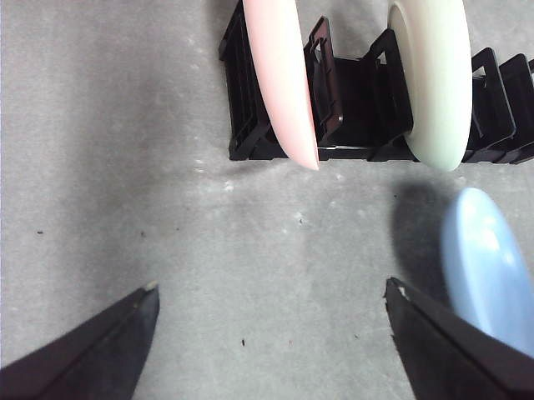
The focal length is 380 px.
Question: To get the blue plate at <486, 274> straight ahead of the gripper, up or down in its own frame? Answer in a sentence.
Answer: Go down.

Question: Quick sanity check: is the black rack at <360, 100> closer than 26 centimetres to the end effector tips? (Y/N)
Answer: N.

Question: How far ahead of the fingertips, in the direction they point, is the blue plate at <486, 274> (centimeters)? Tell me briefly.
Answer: 21.9 centimetres forward.

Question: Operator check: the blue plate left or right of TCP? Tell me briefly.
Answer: My answer: right.

